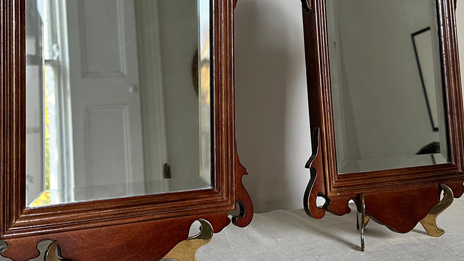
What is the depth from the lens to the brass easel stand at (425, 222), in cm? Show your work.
Opposite edges: (356, 211), (453, 200)
Actual span parallel to the image plane ≈ 18.9 cm
Apparent span = √((453 − 356)² + (211 − 200)²) = 98 px
Focal length ≈ 500 px
Distance = focal length × actual span ÷ apparent span = 500 × 18.9 ÷ 98 = 96.4 cm
